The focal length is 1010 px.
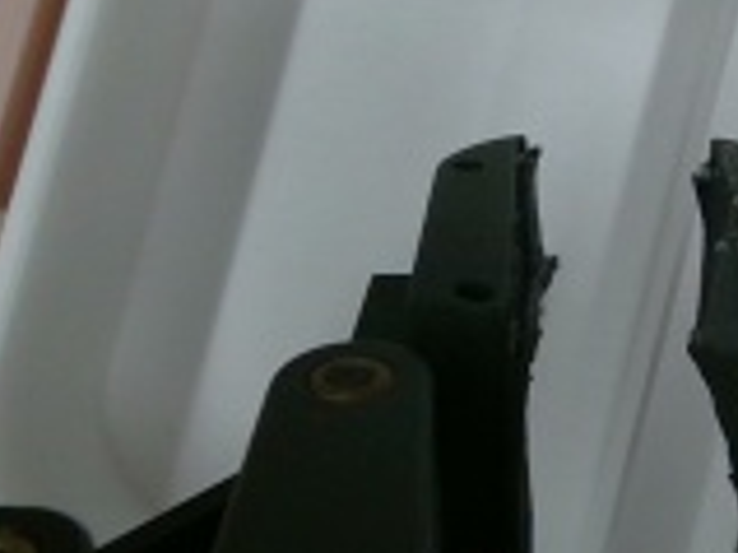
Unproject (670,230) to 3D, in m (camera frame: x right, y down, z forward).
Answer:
(0.068, -0.010, 0.221)

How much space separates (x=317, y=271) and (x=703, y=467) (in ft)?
0.325

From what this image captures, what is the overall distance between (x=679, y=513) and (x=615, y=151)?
0.275 feet

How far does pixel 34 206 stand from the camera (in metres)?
0.185

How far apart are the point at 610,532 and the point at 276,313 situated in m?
0.092

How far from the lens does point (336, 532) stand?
62 mm

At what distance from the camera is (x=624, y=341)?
8.95 inches

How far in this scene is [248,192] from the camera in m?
0.243

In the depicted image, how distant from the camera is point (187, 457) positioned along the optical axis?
0.817ft

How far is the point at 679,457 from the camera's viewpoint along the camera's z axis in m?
0.226

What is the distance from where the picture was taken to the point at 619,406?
0.749 feet

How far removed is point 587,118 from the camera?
0.226 metres

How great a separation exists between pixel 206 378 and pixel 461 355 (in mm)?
172

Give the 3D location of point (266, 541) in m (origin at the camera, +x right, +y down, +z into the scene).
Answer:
(-0.005, 0.015, 0.061)

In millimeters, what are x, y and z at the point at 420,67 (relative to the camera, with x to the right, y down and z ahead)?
(12, -49, 234)

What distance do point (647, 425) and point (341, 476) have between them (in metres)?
0.175

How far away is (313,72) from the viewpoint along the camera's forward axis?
23.9 centimetres
